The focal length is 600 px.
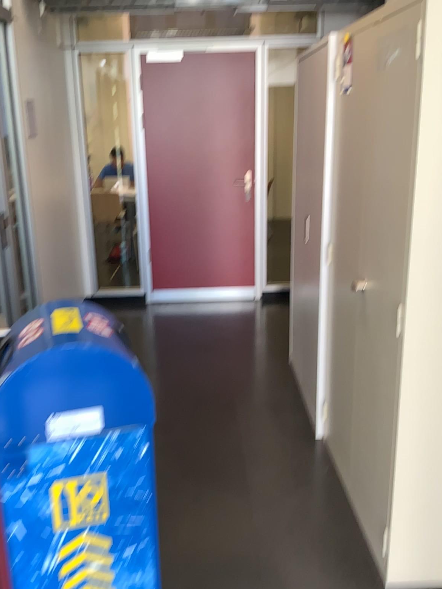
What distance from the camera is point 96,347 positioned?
1406 mm

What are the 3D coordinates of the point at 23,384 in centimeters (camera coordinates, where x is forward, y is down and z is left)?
(132, 20, 44)

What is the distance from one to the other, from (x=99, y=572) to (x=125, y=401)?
45cm

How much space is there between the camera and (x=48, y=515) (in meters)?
1.42

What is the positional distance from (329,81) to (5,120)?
1.84 meters

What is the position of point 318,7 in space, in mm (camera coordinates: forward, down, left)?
(3793, -1799, -609)

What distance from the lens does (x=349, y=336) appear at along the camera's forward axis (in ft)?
8.07

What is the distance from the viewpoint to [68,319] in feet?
4.98

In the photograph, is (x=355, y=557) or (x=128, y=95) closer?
(x=355, y=557)

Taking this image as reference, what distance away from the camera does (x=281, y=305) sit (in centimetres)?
404

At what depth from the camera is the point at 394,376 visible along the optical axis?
1917 millimetres

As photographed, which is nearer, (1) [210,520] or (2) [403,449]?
(2) [403,449]

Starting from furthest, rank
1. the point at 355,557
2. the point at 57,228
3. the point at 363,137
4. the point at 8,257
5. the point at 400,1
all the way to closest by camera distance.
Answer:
1. the point at 57,228
2. the point at 8,257
3. the point at 355,557
4. the point at 363,137
5. the point at 400,1

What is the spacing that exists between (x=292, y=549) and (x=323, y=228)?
4.37 feet

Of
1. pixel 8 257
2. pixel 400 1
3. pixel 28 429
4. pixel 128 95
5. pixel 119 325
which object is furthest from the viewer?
pixel 119 325

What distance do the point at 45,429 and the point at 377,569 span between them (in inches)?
53.1

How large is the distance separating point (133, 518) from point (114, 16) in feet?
11.9

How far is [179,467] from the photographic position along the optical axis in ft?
9.42

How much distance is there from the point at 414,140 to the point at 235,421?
2.01m

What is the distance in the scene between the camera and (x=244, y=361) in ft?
13.6

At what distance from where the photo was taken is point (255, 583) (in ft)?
7.01

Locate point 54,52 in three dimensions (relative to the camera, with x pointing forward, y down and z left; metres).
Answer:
(4.11, -1.66, 1.15)

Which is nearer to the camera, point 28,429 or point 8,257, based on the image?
point 28,429
